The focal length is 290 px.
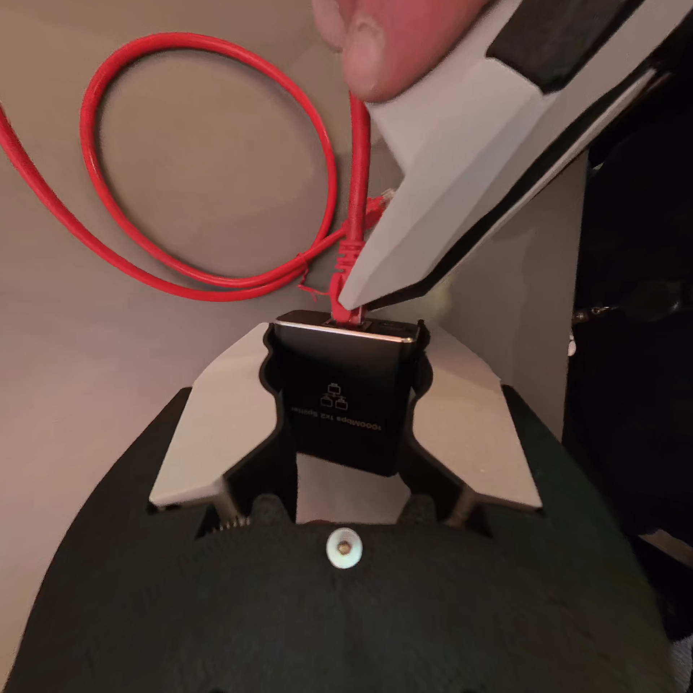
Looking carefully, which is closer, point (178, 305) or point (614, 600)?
point (614, 600)

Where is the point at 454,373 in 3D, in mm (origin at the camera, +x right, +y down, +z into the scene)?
(35, 9, 93)

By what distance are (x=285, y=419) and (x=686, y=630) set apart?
0.43 metres

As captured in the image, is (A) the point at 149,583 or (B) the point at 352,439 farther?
(B) the point at 352,439

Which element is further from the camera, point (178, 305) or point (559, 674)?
point (178, 305)

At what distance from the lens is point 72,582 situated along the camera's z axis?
0.158 feet

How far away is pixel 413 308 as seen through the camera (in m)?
0.21

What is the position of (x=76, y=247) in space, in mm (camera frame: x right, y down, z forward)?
(-150, -55, 162)

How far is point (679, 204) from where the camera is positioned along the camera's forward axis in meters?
0.21

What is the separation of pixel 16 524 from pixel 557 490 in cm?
25.5

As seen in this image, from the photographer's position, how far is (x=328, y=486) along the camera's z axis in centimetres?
20.3

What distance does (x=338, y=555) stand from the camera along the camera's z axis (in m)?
0.05

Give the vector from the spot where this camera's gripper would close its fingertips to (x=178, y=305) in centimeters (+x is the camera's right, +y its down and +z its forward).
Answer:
(-10.2, -1.4, 3.3)

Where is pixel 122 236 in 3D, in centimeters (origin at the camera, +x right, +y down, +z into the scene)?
(-12.9, -6.3, 16.7)

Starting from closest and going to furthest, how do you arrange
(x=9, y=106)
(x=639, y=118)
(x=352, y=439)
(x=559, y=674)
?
(x=559, y=674) < (x=352, y=439) < (x=9, y=106) < (x=639, y=118)

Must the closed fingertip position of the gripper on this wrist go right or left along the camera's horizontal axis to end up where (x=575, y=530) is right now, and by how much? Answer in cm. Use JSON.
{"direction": "right", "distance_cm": 4.3}

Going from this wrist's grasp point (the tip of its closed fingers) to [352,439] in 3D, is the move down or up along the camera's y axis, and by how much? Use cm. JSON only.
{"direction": "down", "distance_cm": 4.6}

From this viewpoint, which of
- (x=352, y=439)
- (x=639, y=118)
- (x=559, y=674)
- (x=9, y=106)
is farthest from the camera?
(x=639, y=118)

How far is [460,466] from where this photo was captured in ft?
0.21

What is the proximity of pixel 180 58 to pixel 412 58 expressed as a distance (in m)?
0.19

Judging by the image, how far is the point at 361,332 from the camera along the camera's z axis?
0.10m

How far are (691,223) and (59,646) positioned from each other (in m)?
0.34

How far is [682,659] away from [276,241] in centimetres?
47.7

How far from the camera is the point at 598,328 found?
0.809 ft

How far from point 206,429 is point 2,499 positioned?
183 mm

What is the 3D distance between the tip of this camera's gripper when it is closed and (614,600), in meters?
0.12

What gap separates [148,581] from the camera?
4.5cm
